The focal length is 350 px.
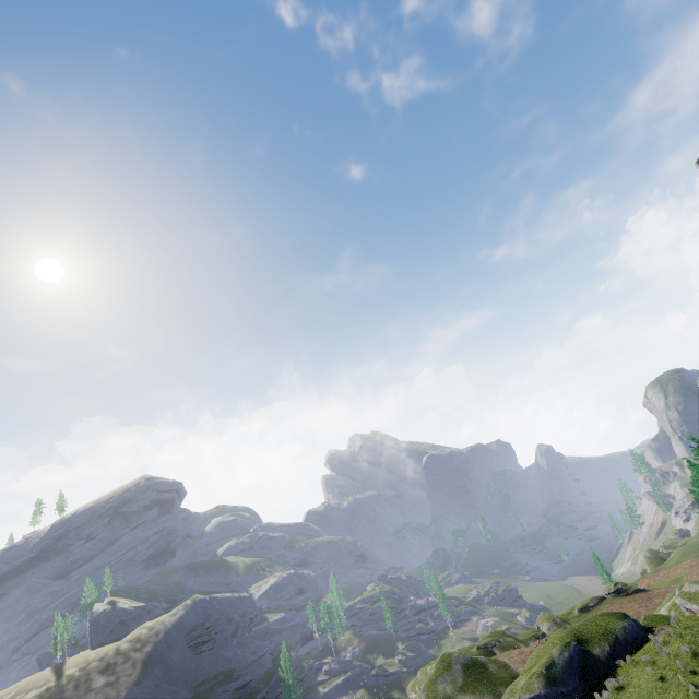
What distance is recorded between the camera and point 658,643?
25859 mm

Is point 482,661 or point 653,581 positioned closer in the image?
point 482,661

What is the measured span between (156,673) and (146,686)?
297 cm

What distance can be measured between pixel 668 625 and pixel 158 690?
94.4 metres

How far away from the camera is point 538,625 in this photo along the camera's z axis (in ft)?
185

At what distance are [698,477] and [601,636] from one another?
31.9 metres

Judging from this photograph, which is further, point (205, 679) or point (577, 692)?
point (205, 679)

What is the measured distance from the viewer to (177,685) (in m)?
76.8

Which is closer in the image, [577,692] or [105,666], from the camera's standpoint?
[577,692]

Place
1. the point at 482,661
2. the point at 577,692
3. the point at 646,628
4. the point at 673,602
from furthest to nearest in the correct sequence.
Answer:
the point at 673,602 > the point at 482,661 > the point at 646,628 > the point at 577,692

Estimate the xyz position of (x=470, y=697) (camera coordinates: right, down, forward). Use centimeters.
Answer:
(1042, 3003, 3017)

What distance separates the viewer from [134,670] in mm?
74938

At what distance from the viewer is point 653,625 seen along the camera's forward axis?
29.4 metres

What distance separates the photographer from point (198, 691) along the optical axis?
77125 millimetres

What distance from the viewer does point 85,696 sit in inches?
2726

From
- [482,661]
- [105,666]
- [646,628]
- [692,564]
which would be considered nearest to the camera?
[646,628]

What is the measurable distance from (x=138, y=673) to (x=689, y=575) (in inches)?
4277

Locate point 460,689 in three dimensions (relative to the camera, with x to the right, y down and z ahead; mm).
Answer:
(9833, 30177, 31000)

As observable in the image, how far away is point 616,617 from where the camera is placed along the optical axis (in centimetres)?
2973

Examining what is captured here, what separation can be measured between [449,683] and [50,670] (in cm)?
9467

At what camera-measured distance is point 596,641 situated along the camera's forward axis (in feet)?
94.5

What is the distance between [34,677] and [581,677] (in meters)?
105

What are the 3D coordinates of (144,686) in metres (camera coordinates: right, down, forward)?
(-42.85, 70.50, 73.12)
